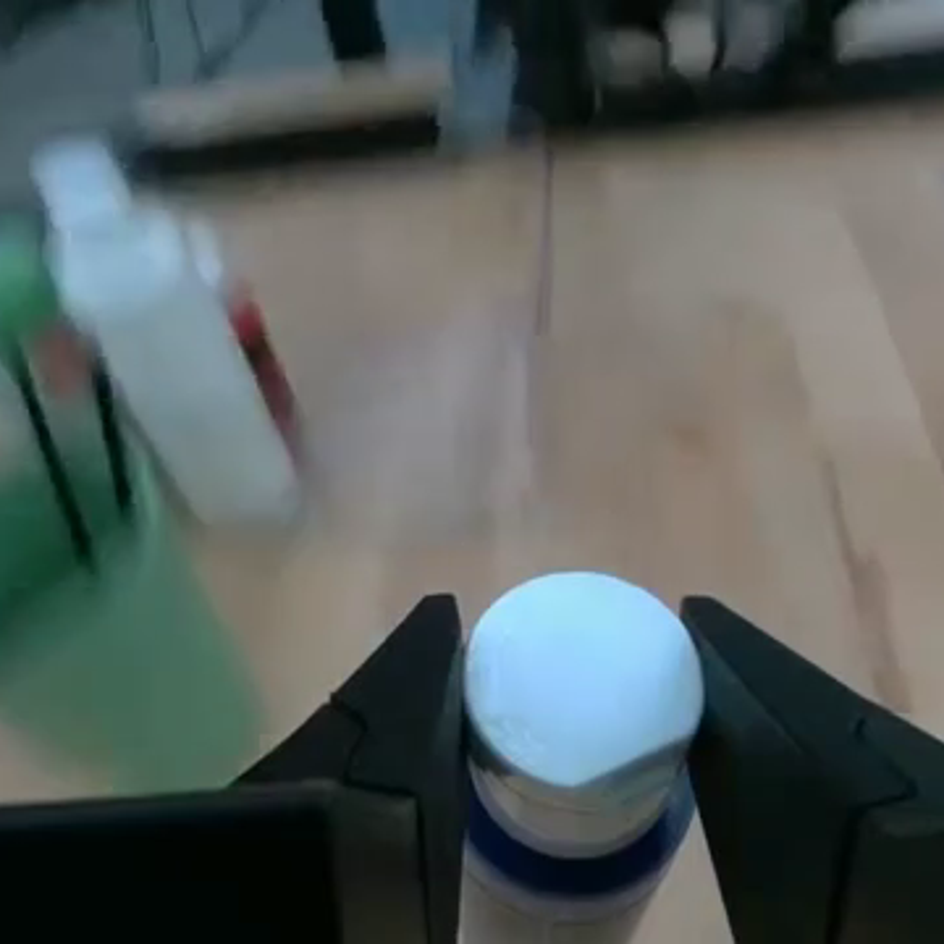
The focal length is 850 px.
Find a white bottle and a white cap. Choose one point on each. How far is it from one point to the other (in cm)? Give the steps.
White bottle: at (137, 266), depth ~ 29.5 cm
White cap: at (79, 179), depth ~ 28.7 cm
Gap in the image plane ~ 3.2 cm
Depth gap = 29.5 - 28.7 = 0.8 cm
Distance = sqrt(gap in the image plane**2 + depth gap**2) = sqrt(3.2**2 + 0.8**2) = 3.3 cm
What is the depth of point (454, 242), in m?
0.527
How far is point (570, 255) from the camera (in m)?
0.499
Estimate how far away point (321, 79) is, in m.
0.721
